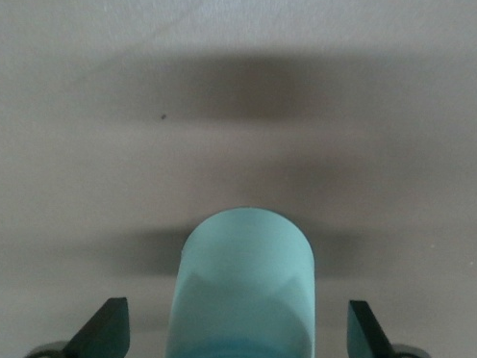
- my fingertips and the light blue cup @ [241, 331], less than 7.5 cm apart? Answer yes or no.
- Yes.
